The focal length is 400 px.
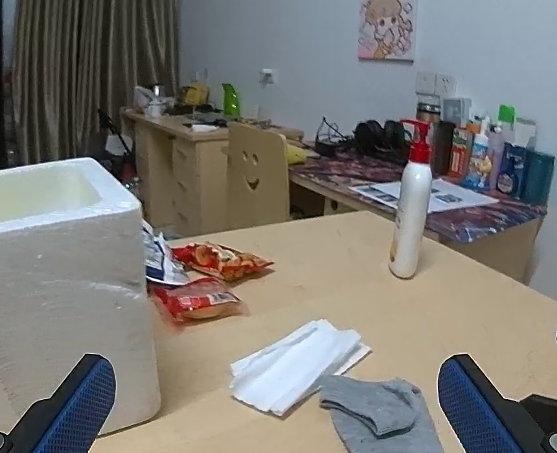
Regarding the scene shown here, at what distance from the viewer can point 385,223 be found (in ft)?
2.308

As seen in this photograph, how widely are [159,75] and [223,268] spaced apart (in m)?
3.422

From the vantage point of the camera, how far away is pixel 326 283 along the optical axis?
0.478 meters

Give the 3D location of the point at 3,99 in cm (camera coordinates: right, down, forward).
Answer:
(-245.8, -116.8, 283.0)

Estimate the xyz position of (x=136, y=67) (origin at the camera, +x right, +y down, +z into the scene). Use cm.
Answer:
(-128.3, -146.3, 327.7)

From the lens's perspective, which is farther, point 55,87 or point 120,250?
point 55,87

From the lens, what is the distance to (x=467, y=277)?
1.684 feet

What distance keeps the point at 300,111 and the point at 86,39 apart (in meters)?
2.283

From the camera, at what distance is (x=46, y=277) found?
0.182 metres

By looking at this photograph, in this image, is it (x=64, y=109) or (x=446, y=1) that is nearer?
(x=446, y=1)

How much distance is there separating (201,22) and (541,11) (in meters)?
2.636

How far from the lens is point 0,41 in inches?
103.55

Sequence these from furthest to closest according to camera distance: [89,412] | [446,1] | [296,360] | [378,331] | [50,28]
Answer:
[50,28] > [446,1] > [378,331] > [296,360] > [89,412]

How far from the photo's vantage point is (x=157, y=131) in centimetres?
238.0

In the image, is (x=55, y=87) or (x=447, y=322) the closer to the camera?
(x=447, y=322)

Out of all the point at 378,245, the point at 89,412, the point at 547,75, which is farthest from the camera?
the point at 547,75

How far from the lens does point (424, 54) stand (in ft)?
4.141

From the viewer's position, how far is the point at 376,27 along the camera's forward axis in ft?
4.642

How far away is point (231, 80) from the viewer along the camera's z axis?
8.331ft

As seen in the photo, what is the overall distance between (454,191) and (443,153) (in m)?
0.245

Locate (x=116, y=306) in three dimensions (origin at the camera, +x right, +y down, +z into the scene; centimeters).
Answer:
(-9.3, 4.5, 21.4)

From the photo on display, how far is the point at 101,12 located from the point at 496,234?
11.530 ft

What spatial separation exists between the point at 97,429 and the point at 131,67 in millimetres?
3725
